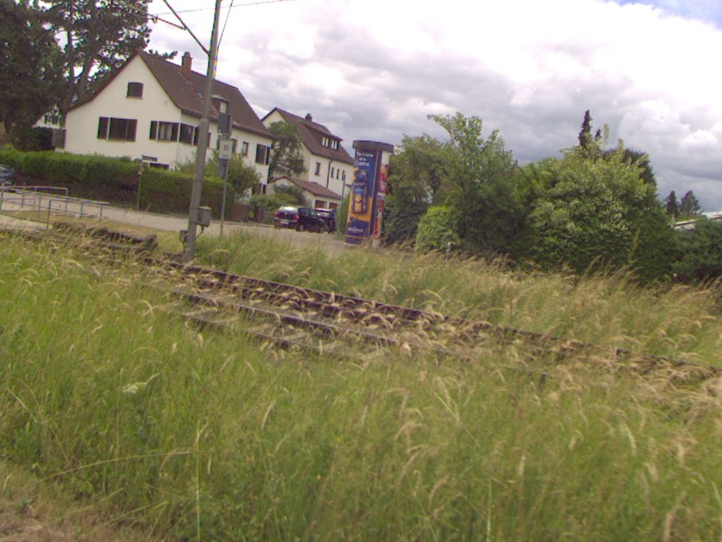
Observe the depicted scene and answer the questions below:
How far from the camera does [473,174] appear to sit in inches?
861

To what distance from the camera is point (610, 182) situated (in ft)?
67.8

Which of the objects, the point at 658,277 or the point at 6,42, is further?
the point at 6,42

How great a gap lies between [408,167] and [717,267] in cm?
1388

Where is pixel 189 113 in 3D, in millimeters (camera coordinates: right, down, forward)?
(-11378, -10003, 46834)

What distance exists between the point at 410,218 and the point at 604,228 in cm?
1070

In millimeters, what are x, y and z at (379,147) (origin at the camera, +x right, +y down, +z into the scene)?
(714, -4554, 26872)

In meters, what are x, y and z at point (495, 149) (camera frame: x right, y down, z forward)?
(4.34, -3.78, 22.67)

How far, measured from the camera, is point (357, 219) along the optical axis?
2725cm

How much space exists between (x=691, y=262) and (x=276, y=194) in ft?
141

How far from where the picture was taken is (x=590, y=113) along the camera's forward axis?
210 feet

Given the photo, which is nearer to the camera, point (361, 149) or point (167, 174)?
point (361, 149)

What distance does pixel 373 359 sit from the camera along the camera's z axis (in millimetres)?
8976

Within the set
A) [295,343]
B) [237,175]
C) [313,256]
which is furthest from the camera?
[237,175]

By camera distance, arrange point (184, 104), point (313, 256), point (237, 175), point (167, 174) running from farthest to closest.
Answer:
point (184, 104) → point (237, 175) → point (167, 174) → point (313, 256)

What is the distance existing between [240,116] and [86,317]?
52.2m

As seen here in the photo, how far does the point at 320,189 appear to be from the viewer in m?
61.7

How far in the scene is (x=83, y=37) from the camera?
6729cm

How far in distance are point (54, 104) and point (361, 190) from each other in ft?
180

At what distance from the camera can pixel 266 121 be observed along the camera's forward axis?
217 ft

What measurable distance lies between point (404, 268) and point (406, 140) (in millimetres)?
12770

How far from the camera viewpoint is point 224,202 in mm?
42647

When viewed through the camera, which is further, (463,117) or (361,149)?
(361,149)
